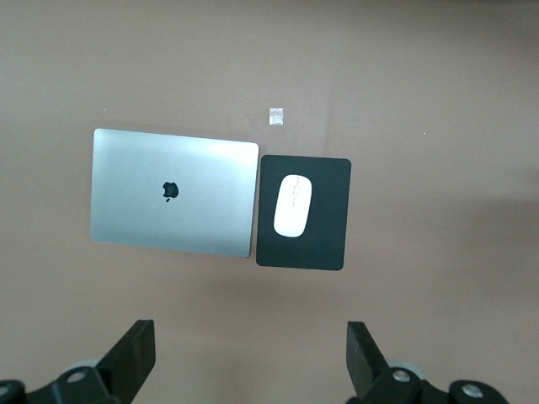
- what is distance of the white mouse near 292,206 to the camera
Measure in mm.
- 602 mm
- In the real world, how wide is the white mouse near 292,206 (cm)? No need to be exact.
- 6 cm
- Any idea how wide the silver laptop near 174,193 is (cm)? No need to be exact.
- 21 cm
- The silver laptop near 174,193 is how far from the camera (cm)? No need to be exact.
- 60 cm
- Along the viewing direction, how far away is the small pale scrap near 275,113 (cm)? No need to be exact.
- 59 cm
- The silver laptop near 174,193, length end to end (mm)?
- 304 mm
